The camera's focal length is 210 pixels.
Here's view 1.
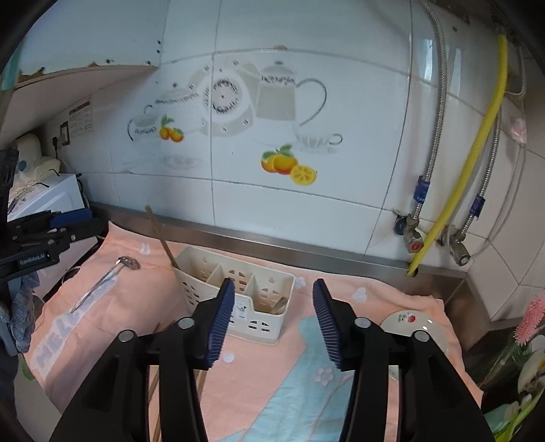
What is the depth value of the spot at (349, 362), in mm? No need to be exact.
67

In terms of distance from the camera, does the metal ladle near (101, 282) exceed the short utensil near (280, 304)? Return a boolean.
True

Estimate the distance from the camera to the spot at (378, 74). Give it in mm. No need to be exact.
224

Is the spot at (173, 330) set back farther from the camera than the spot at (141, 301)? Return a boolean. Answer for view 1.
False

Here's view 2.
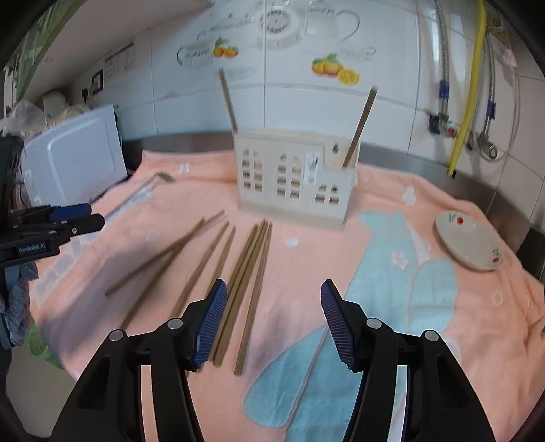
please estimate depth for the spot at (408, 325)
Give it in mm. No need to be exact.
189

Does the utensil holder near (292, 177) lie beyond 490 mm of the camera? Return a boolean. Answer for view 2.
False

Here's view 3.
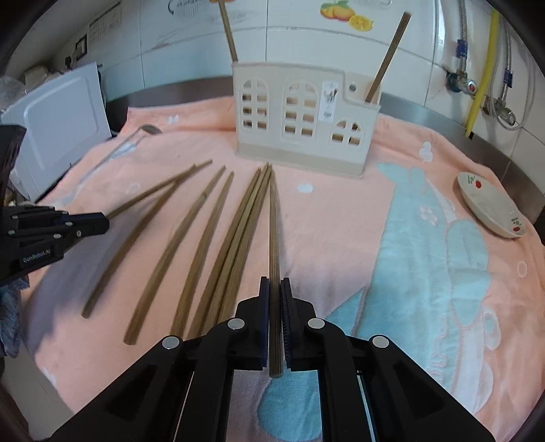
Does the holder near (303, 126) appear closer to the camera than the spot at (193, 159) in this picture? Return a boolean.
True

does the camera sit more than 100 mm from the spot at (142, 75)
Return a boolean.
True

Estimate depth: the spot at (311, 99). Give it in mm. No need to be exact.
208

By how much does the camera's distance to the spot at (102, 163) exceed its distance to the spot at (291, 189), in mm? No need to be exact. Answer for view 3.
44

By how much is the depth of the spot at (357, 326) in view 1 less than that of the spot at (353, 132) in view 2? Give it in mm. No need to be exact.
309

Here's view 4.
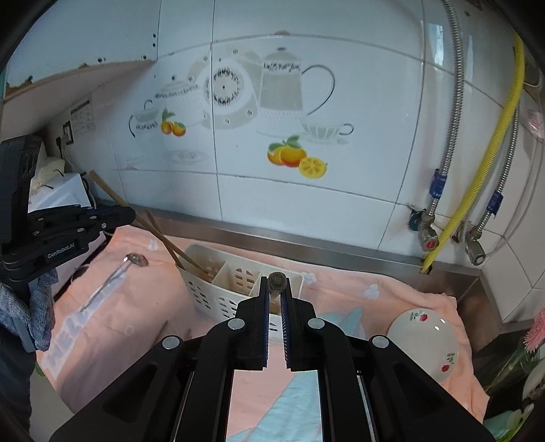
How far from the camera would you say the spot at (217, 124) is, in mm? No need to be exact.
318

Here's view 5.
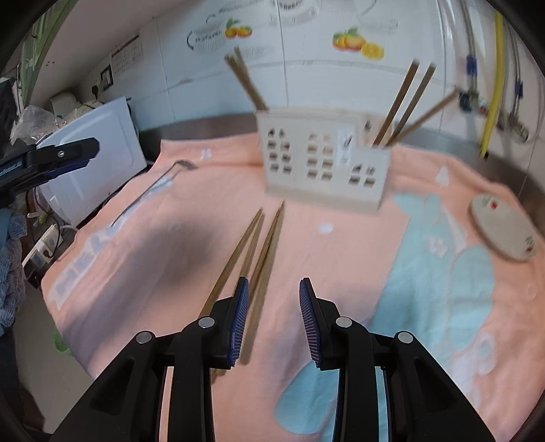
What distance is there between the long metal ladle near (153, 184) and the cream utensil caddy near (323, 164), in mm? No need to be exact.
360

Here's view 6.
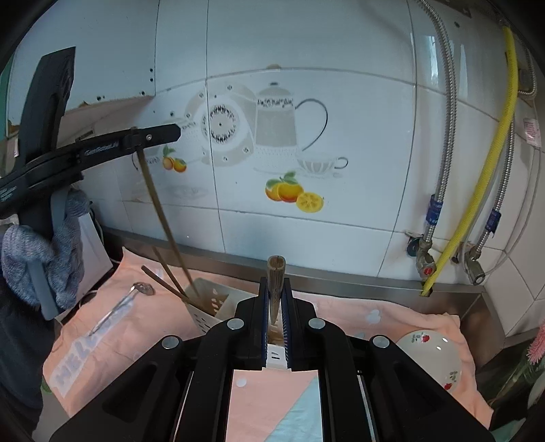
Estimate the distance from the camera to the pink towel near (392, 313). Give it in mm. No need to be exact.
366

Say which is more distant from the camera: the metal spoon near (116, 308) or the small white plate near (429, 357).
metal spoon

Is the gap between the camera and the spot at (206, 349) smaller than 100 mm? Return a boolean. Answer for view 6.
True

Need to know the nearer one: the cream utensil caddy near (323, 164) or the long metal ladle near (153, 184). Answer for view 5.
cream utensil caddy

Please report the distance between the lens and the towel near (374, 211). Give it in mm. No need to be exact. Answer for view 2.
389

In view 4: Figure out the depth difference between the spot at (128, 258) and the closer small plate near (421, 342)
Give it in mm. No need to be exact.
138

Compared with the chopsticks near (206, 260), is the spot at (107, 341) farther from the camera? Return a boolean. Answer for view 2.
False

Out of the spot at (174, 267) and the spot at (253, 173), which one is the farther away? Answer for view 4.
spot at (174, 267)

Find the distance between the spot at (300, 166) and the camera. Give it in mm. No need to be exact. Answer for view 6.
315

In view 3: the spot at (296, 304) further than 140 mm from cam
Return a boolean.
False

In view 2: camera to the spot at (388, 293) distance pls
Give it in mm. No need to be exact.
232

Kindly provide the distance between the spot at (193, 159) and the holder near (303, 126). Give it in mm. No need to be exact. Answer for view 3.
169

